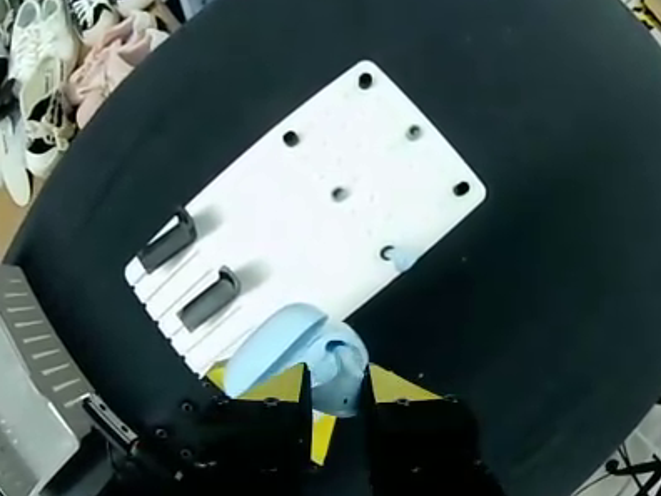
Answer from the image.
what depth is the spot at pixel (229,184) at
0.285 m.
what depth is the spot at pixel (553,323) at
0.278 m.
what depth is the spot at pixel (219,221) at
0.286 m.
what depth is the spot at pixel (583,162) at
0.273 m.
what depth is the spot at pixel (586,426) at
0.276 m.
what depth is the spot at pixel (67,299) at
0.310 m.
